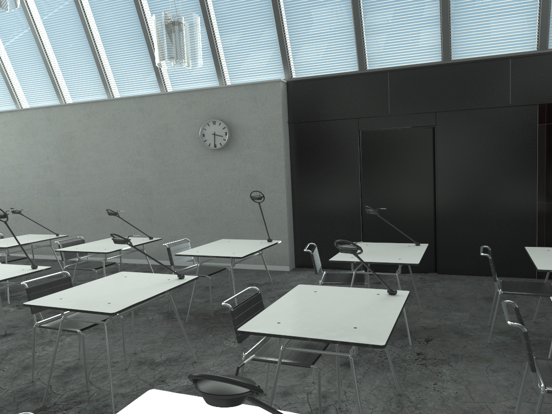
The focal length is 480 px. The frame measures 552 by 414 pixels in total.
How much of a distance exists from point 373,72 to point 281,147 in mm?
1487

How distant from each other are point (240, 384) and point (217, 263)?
237 inches

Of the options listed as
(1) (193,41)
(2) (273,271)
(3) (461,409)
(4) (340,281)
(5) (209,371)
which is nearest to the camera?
(3) (461,409)

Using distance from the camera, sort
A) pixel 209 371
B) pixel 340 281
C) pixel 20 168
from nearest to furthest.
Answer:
pixel 209 371
pixel 340 281
pixel 20 168

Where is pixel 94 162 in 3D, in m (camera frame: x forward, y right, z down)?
(7.48, -2.85, -0.70)

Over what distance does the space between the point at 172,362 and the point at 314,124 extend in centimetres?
377

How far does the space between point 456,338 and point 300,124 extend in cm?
353

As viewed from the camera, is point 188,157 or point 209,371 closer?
point 209,371

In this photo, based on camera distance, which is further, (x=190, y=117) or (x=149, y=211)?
(x=149, y=211)

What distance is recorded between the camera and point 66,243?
529 cm

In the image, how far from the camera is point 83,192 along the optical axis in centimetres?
763

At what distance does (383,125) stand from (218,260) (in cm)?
293

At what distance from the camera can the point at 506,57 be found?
5379 mm

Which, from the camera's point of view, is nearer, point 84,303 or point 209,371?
point 84,303

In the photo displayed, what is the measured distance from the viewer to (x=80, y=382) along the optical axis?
330cm

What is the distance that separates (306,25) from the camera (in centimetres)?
603

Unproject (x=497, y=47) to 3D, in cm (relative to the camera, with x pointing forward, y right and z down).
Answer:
(543, 252, -181)

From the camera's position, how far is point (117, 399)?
304 cm

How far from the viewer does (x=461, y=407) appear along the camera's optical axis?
2.78m

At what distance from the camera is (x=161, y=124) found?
6.95 meters

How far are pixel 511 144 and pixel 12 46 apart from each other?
24.6 feet

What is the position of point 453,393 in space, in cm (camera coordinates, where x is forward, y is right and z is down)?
(294, 109, 115)

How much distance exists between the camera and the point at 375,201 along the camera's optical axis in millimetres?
5916
